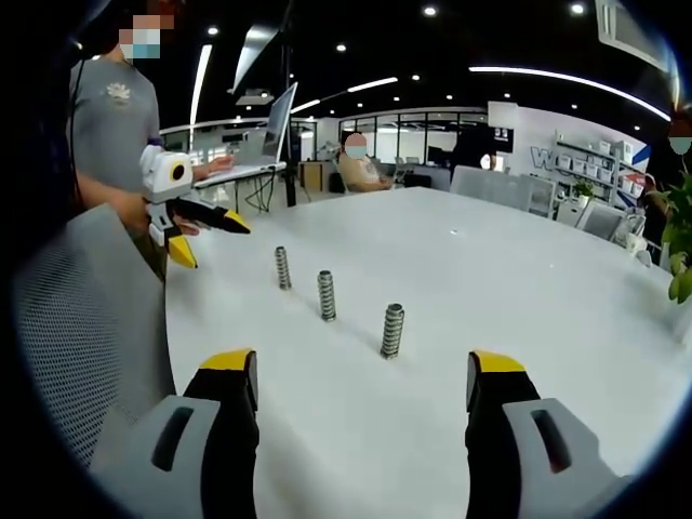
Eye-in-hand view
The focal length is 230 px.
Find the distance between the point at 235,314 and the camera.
About 24.6 cm

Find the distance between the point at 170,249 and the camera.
About 20.3 cm

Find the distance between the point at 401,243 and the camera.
About 45.8 cm

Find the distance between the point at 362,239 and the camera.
About 47.7 cm

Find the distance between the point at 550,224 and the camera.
About 69.1 cm

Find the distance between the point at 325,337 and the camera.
About 22.1 cm

